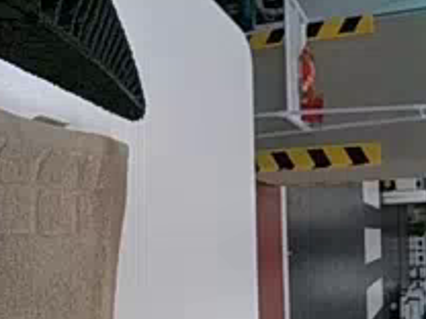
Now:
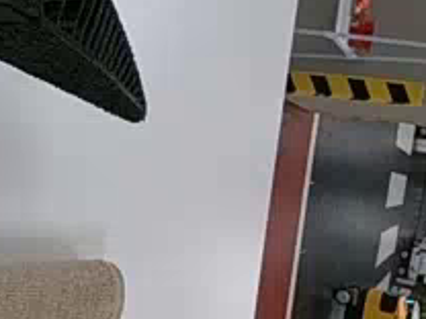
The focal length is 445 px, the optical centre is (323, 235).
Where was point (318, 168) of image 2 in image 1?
[294, 237]
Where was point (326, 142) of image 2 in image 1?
[297, 211]
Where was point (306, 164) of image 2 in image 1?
[281, 236]
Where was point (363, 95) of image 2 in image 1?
[324, 162]
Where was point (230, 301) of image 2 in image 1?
out of view
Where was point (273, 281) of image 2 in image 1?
out of view
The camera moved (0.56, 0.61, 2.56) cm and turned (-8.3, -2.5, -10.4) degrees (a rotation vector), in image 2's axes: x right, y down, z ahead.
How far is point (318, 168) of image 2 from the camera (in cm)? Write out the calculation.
In image 1: (294, 237)
Lens distortion: small
Corrected for the turn = (294, 237) rotated by (8.3, 2.5, 10.4) degrees = (319, 169)
Shift in x = 319 - 318 = 1 px, too small to triangulate
Estimated depth ~ 359.3 cm
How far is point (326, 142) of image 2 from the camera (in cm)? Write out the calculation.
In image 1: (297, 211)
Lens distortion: small
Corrected for the turn = (297, 211) rotated by (8.3, 2.5, 10.4) degrees = (327, 143)
Shift in x = 327 - 326 = 1 px, too small to triangulate
Estimated depth ~ 363.9 cm
